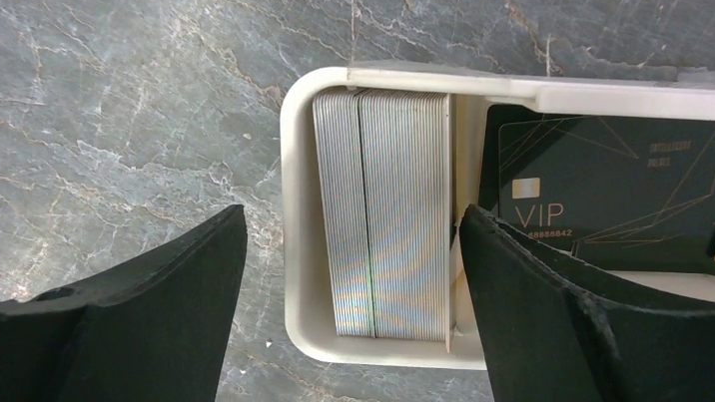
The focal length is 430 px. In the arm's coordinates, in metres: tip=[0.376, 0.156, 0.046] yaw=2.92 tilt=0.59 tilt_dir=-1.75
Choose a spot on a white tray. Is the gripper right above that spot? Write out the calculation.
White tray: pixel (601, 97)
Where the gripper would land: (352, 212)
Offset right in the image ≈ 0.068 m
Offset up in the image ≈ 0.042 m
Image right, in the arm's axes = (cos(yaw), sin(yaw)) = (cos(2.92), sin(2.92)) = (-0.976, 0.220)
Image up, in the arm's axes = (-sin(yaw), cos(yaw)) = (-0.220, -0.976)
Move = offset right · image right + offset up · image up = 0.068 · (-0.976, 0.220) + 0.042 · (-0.220, -0.976) = (-0.076, -0.026) m
New position = tip + move = (0.376, 0.156) + (-0.076, -0.026) = (0.300, 0.130) m
Distance to move = √((-0.076)² + (-0.026)²) = 0.080 m
Lined up (within 0.02 m)? 0.080 ≥ 0.02, so no
